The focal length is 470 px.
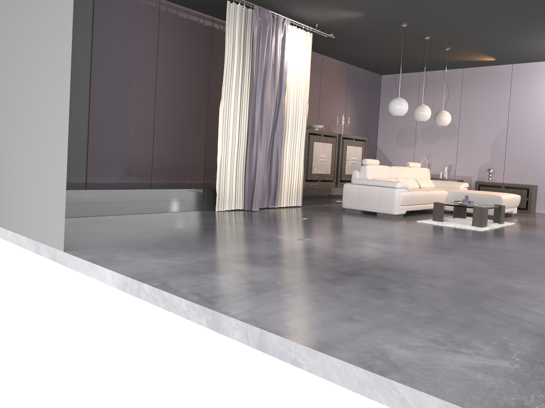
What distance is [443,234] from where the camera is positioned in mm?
5471

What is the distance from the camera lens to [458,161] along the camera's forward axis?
1040 cm

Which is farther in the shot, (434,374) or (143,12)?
(143,12)

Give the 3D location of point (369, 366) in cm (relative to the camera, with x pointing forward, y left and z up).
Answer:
(176, -36, -70)

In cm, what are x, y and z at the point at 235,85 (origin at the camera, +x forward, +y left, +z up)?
(651, 51, 131)

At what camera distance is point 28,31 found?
152 inches

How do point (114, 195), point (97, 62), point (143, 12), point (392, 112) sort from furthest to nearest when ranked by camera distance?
point (392, 112) > point (143, 12) > point (97, 62) > point (114, 195)

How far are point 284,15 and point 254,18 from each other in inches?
40.0

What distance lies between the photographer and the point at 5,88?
4185mm

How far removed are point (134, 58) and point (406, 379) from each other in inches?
237

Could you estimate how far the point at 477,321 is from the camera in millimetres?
2363

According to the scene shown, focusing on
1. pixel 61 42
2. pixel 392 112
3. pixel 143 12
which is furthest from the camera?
pixel 392 112

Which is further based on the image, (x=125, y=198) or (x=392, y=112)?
(x=392, y=112)

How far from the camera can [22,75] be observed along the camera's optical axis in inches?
155

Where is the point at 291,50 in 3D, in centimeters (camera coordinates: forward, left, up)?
(734, -30, 204)

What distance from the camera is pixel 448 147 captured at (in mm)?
10542

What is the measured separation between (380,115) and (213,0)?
611 centimetres

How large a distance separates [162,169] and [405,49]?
16.9 feet

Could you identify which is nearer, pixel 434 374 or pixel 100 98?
pixel 434 374

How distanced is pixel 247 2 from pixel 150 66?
1.67m

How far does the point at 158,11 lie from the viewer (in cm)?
685

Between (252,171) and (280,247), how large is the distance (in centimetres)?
275

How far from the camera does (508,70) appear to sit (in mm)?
9728
